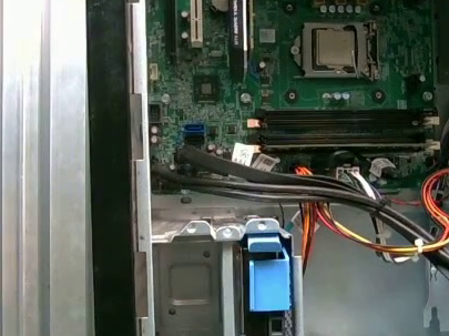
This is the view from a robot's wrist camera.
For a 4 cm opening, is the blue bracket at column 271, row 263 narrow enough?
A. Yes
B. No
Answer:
A
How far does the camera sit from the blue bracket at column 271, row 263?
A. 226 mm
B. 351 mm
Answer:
A
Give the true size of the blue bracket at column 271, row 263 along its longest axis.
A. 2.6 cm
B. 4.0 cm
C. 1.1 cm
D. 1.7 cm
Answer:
B
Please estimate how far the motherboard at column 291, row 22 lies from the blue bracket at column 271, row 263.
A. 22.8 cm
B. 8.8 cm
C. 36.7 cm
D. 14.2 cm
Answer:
A
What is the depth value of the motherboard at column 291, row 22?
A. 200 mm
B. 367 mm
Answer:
B
